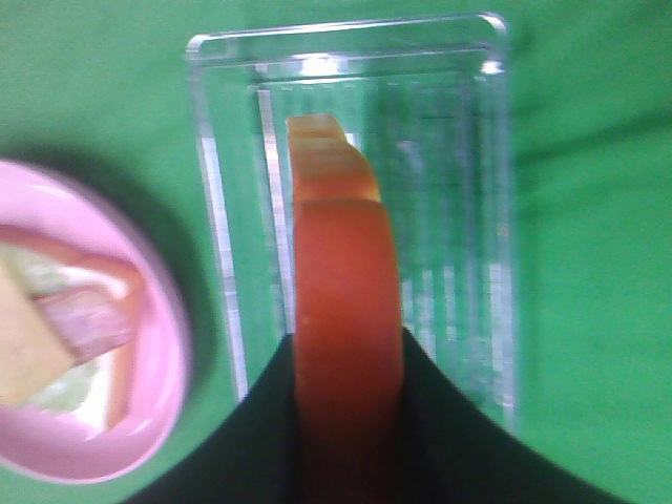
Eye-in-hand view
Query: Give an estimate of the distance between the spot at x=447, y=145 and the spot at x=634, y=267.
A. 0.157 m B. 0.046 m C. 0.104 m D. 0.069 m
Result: C. 0.104 m
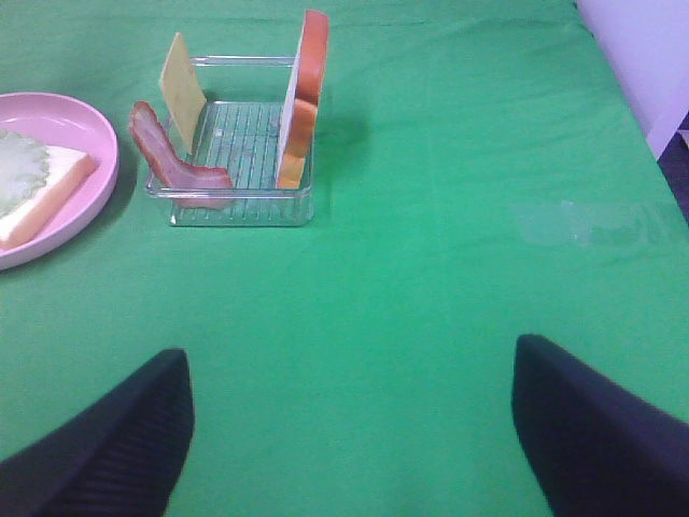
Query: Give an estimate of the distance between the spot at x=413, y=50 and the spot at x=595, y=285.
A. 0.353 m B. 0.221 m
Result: A. 0.353 m
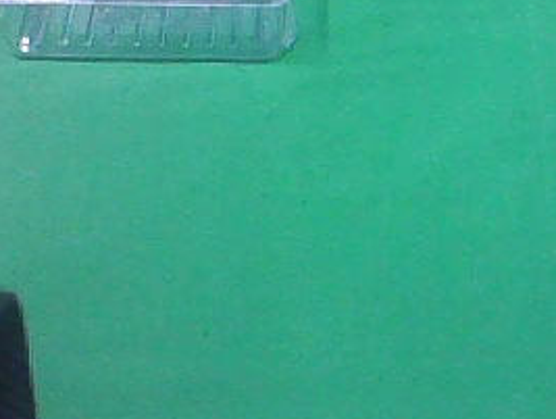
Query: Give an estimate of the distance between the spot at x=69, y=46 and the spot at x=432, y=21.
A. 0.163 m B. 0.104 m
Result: A. 0.163 m
